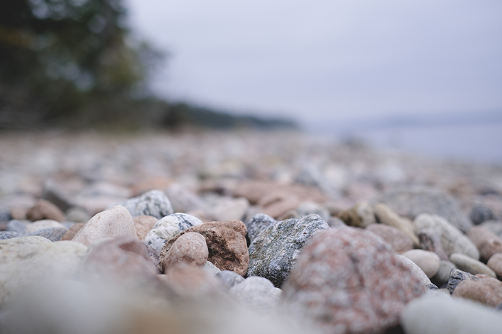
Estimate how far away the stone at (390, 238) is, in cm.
49.8
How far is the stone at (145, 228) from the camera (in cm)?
47.4
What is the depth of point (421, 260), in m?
0.449
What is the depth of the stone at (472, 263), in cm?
46.3
